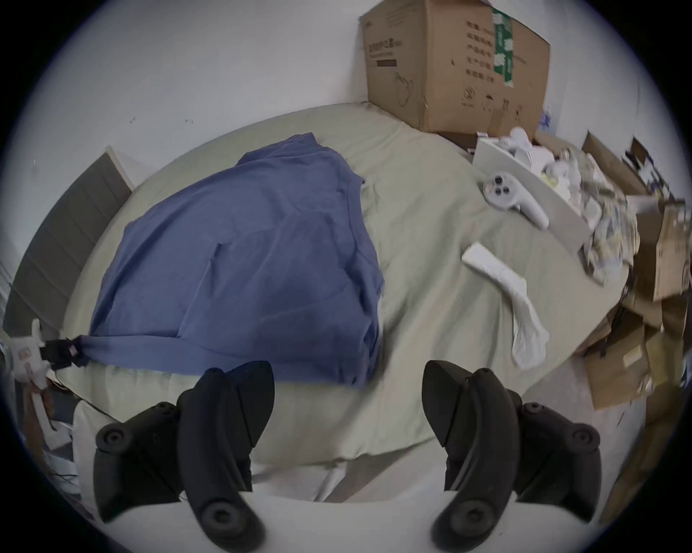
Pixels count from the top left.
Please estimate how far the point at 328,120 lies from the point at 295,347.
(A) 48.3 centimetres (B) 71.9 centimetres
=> B
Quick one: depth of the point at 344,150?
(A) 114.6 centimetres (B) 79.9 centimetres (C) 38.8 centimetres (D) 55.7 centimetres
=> C
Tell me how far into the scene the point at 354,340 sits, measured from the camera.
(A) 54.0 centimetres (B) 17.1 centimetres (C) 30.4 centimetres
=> B
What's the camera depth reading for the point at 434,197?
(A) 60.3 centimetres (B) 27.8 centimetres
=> B
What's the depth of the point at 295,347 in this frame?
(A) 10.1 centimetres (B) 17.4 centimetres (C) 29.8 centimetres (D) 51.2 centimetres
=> B
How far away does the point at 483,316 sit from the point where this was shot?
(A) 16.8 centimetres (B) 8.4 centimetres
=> A
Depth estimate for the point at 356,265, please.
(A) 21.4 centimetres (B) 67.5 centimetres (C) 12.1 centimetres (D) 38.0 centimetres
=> A
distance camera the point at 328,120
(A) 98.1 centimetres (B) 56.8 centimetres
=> B
